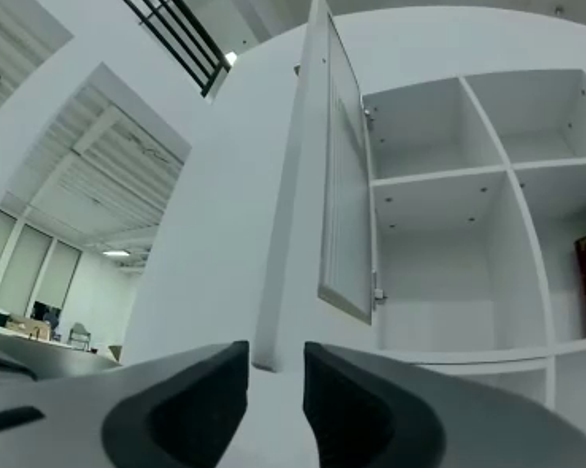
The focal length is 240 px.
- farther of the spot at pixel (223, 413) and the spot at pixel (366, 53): spot at pixel (366, 53)
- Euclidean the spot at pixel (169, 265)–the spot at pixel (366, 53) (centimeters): 158.0
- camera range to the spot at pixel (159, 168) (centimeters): 213.8
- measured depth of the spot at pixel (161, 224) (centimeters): 125.6
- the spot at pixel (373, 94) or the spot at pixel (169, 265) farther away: spot at pixel (169, 265)
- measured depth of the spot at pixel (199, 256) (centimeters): 99.5
